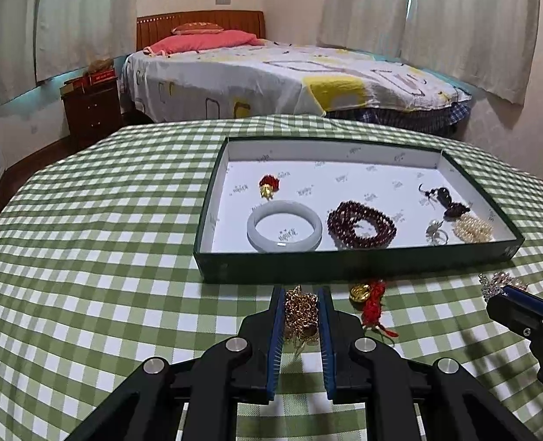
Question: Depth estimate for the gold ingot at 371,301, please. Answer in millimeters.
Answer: Roughly 180 millimeters

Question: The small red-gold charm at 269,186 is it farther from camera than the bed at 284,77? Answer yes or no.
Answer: No

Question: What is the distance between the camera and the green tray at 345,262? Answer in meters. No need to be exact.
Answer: Roughly 0.19 meters

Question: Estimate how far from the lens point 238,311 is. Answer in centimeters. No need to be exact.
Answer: Roughly 19 centimeters

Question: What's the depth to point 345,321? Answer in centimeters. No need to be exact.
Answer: Roughly 8 centimeters

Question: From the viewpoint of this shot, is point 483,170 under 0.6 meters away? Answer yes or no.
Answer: Yes

